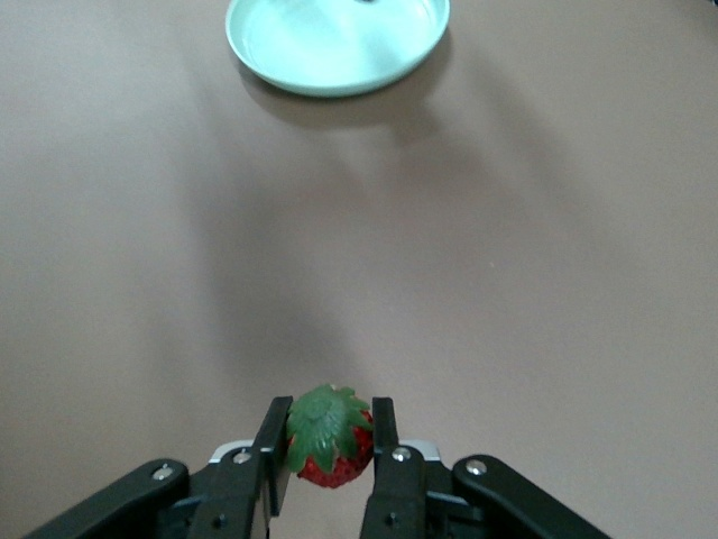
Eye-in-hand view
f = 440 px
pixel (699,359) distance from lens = 0.256 metres
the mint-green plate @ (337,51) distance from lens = 0.384 metres
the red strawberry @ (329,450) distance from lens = 0.128 metres
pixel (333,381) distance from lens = 0.263 metres
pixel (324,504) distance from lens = 0.235 metres
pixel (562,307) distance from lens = 0.275 metres
